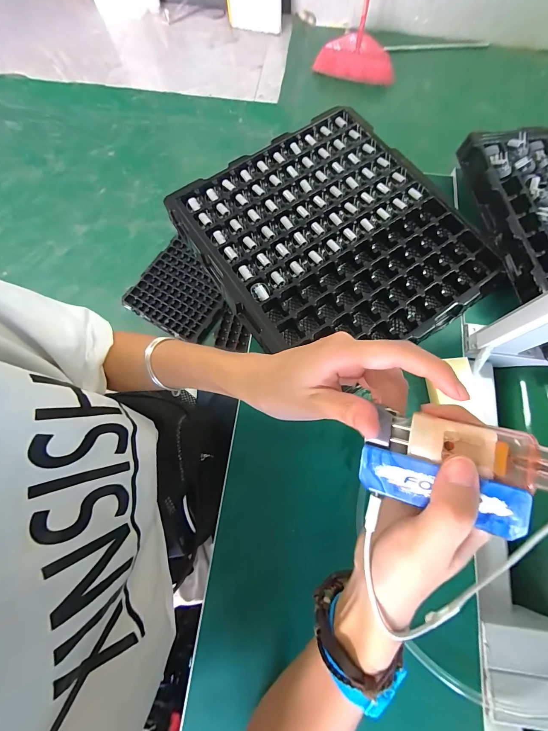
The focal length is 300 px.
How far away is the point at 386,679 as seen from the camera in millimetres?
193

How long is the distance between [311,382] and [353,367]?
0.028m

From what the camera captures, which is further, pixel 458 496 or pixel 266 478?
pixel 266 478

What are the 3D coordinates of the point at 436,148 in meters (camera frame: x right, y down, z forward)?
(0.953, -1.276, 1.590)

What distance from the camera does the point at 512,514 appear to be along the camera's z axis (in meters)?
0.136

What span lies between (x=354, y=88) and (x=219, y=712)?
2384 mm

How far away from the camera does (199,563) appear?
0.458m

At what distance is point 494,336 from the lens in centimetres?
35.2

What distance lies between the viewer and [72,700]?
21.5 cm

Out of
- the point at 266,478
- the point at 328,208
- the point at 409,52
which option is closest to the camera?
the point at 266,478

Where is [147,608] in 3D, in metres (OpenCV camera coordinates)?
(-0.108, 0.208, 0.292)

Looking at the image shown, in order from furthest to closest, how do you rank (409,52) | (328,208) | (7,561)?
(409,52) > (328,208) > (7,561)

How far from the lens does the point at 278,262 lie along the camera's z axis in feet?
1.365

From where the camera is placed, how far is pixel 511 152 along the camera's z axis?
39.4cm

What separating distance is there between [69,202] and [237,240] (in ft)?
4.855

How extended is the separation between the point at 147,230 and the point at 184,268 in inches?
12.06

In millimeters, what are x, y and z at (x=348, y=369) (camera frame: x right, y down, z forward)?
(47, 1, 186)

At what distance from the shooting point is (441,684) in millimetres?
335

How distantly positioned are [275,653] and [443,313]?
1.411 ft

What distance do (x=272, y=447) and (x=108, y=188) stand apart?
1.624 meters

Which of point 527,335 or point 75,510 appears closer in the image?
point 75,510

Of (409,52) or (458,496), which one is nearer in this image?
(458,496)

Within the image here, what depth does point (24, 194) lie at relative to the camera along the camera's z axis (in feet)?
4.884
